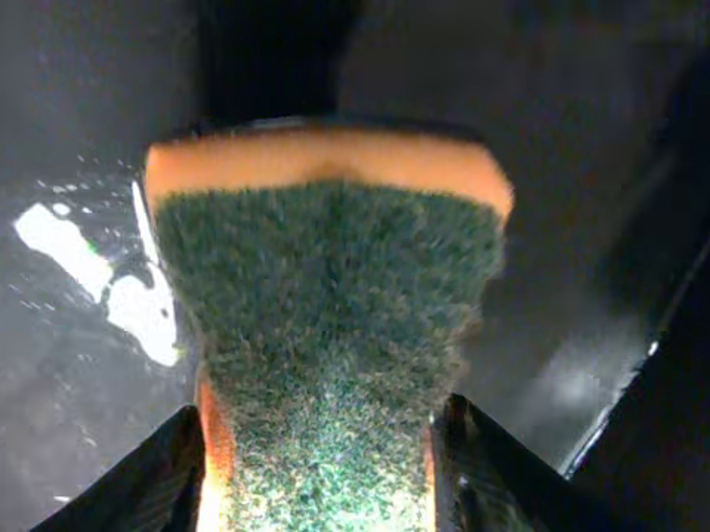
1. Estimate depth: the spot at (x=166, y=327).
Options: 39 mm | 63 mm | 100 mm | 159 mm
100 mm
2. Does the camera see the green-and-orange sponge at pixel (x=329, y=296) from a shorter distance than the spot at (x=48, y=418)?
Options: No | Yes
Yes
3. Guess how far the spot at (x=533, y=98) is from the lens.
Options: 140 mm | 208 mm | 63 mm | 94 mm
94 mm
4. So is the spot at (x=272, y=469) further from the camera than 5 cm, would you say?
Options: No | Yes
Yes
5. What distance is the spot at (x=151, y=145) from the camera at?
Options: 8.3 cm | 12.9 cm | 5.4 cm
8.3 cm
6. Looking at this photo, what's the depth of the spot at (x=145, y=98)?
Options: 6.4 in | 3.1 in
3.1 in
